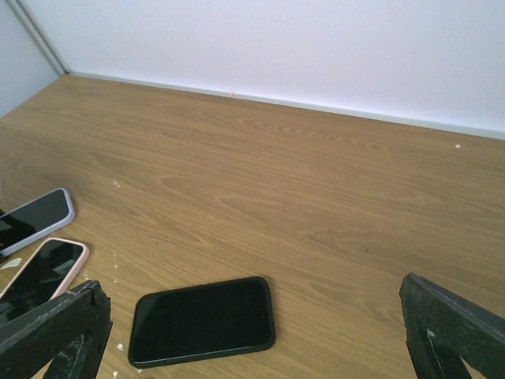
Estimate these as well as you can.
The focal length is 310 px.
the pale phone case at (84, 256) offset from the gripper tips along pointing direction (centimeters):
25.4
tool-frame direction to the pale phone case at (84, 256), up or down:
down
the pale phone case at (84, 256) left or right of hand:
left
